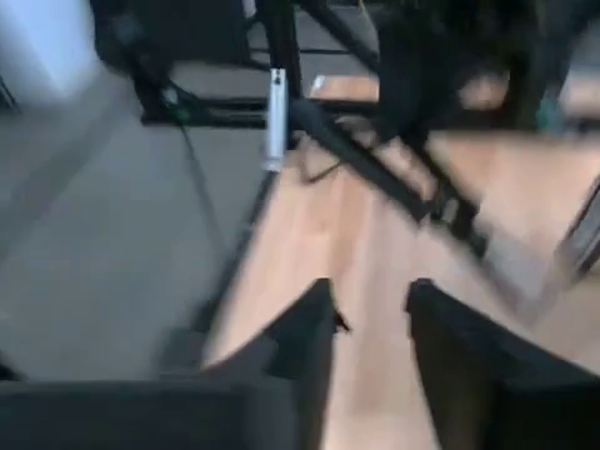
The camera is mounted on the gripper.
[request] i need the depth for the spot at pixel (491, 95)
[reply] About 0.627 m.
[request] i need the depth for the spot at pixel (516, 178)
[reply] About 0.530 m.
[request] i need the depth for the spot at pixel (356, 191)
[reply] About 0.552 m.
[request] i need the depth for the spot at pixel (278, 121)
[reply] About 0.604 m.
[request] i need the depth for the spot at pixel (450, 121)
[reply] About 0.626 m.
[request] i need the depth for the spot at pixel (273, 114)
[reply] About 0.605 m.
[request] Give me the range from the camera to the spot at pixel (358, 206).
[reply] About 0.533 m.
